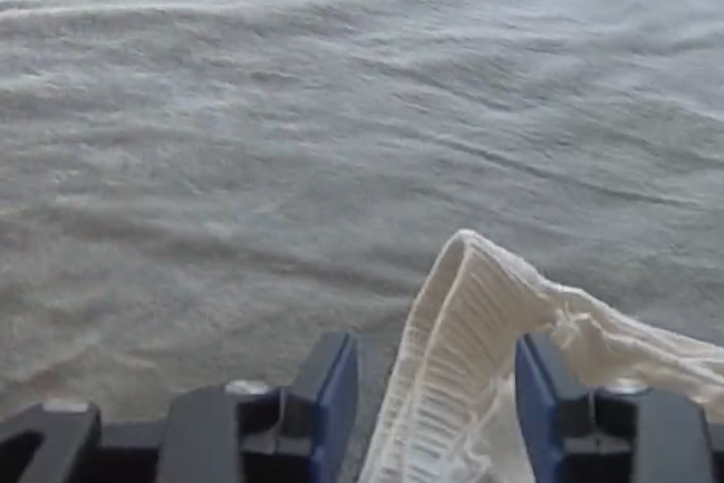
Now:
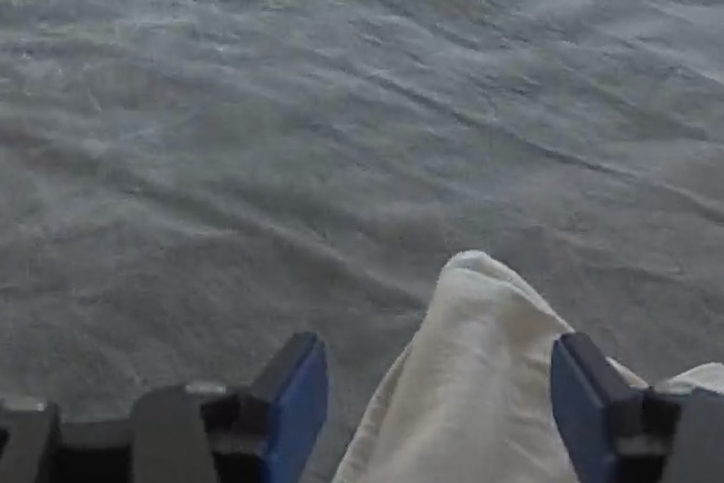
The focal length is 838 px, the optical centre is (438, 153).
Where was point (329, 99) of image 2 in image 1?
[416, 165]
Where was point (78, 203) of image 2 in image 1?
[232, 291]
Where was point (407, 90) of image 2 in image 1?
[477, 150]
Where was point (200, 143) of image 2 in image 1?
[323, 216]
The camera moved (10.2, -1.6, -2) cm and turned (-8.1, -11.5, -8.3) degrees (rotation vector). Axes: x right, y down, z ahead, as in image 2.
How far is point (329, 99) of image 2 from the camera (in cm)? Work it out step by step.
Match in image 1: (416, 165)
Lens distortion: small
With the camera's turn undone = (416, 165) rotated by (8.1, 11.5, 8.3) degrees = (593, 54)
Parallax in x = 593 - 329 = 264 px
Pixels from centre = 593 - 438 = 155 px
Depth = (focal length · move right - pixels from centre · move ahead) / parallax = (838 · 10.2 - 155 · (-2)) / 264 = (8547.6 - (-310)) / 264 = 8857.6 / 264 = 33.6 cm
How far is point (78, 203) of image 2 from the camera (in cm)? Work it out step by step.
Match in image 1: (232, 291)
Lens distortion: too large to triangulate
Estimated depth ≈ 25.1 cm
